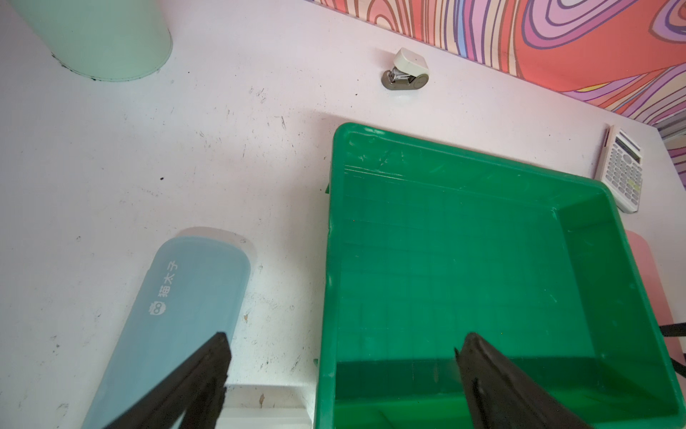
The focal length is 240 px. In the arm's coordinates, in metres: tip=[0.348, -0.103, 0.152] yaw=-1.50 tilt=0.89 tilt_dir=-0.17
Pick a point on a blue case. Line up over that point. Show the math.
Blue case: at (189, 300)
Spot straight below the gripper: (301, 328)
Offset right in the image: about -0.092 m
Offset up in the image: about 0.021 m
Image right, in the arm's axes = (cos(yaw), sin(yaw)) = (cos(-1.50), sin(-1.50)) = (0.071, -0.997)
Image up, in the arm's axes = (-sin(yaw), cos(yaw)) = (0.997, 0.071)
Move = offset right * image right + offset up * image up = -0.092 * (0.071, -0.997) + 0.021 * (0.997, 0.071) = (0.014, 0.093) m
Target = tip + move = (0.348, -0.103) + (0.014, 0.093) = (0.362, -0.010) m
Distance to move = sqrt(0.014^2 + 0.093^2) = 0.094 m
Lined up to begin with (within 0.02 m)? 0.094 >= 0.02, so no
